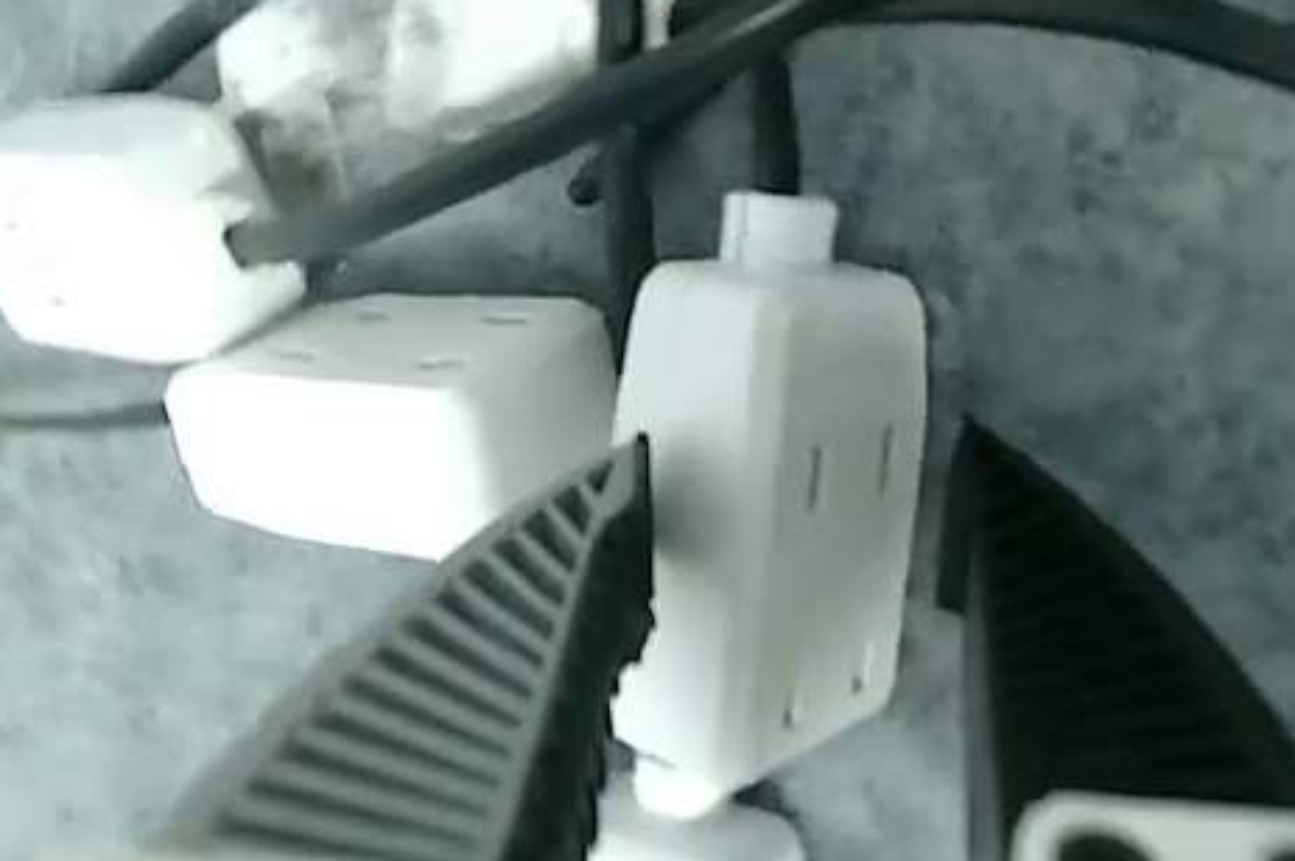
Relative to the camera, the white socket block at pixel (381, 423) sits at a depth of 0.135 metres.
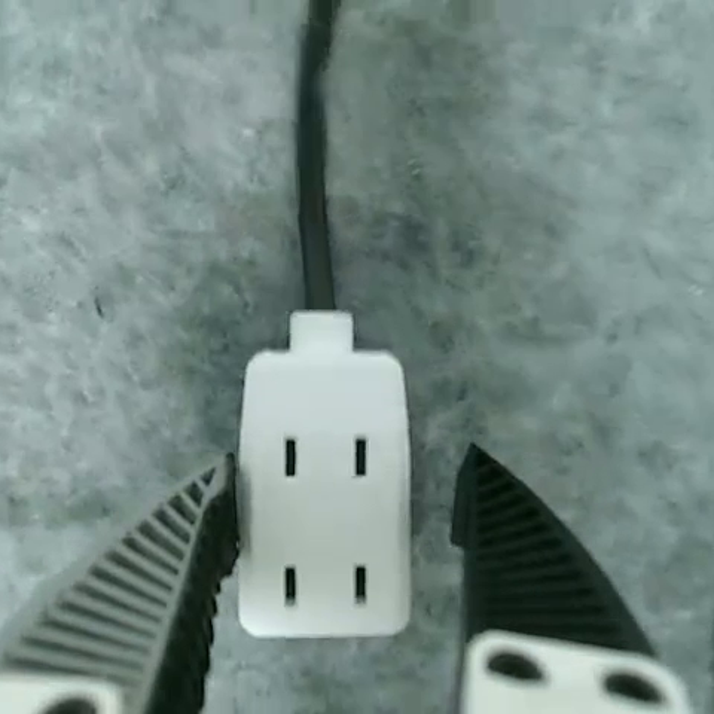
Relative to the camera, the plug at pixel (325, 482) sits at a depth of 0.114 metres.
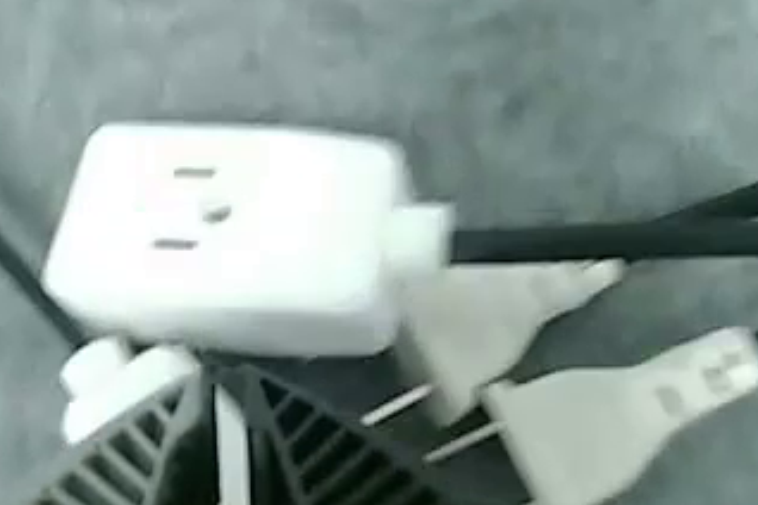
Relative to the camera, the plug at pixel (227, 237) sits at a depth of 0.149 metres.
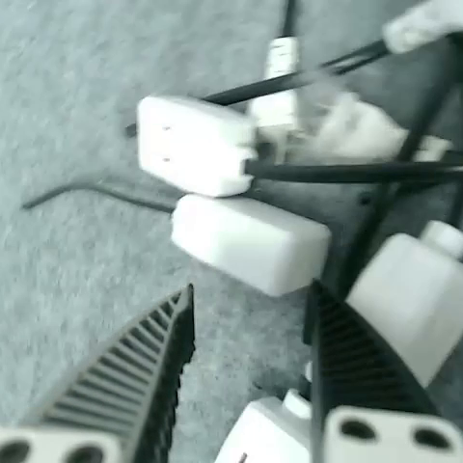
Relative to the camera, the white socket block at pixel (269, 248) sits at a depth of 0.132 metres.
